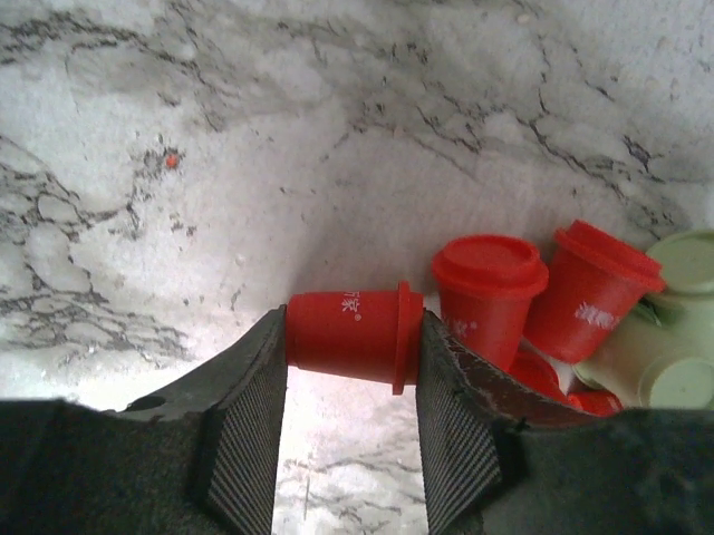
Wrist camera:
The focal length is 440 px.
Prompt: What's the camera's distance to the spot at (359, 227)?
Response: Along the camera's viewing axis, the spot at (359, 227) is 0.154m out.

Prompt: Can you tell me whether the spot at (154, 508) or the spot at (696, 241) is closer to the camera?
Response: In this photo, of the spot at (154, 508) and the spot at (696, 241), the one closer to the camera is the spot at (154, 508).

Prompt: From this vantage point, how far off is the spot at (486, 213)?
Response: Measured from the camera, the spot at (486, 213) is 0.157m away.

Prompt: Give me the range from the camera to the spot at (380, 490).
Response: The depth of the spot at (380, 490) is 0.182m.

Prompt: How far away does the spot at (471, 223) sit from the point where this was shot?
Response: In camera coordinates, the spot at (471, 223) has a depth of 0.158m.

